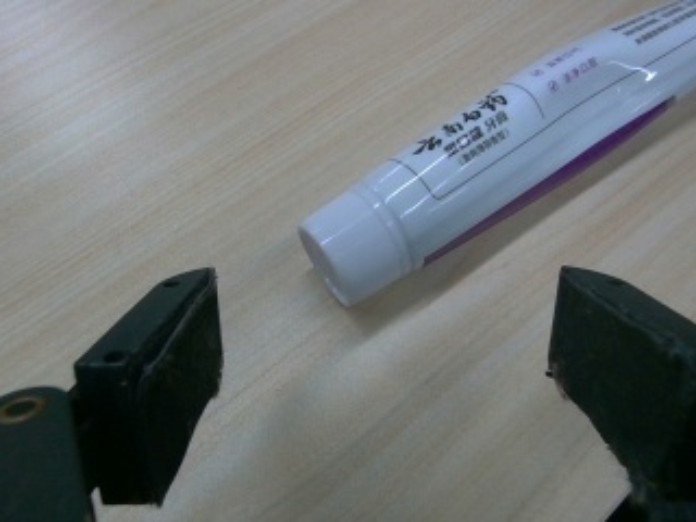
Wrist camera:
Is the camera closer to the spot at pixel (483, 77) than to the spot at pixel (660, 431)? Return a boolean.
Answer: false
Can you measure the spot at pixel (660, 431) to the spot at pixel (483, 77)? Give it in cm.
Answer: Somewhere around 14.5 cm.
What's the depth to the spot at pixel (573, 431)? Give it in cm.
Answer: 11.8 cm or so.
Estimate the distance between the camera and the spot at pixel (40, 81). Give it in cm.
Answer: Approximately 19.3 cm.
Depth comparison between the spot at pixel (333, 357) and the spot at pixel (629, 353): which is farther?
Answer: The spot at pixel (333, 357) sits farther back.
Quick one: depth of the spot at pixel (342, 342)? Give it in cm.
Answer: It's roughly 13.3 cm from the lens.
